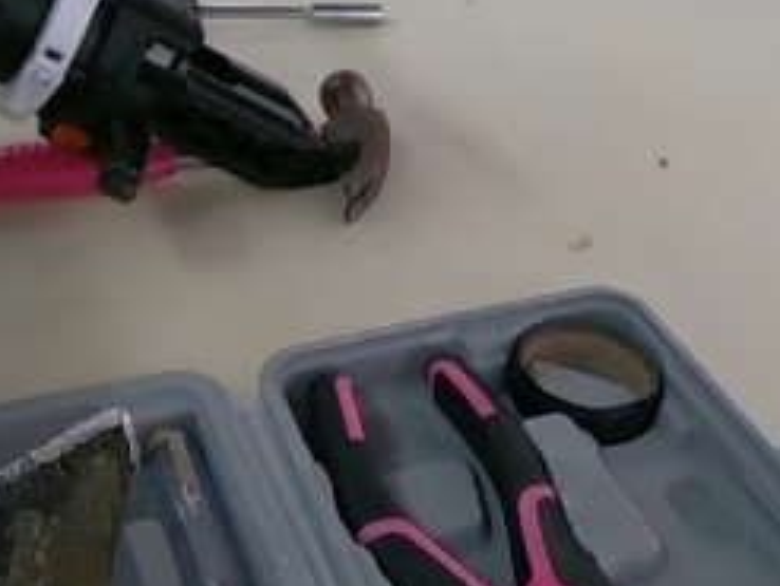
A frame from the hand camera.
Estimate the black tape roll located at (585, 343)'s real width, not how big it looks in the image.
4.1 cm

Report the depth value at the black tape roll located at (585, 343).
35.0 cm

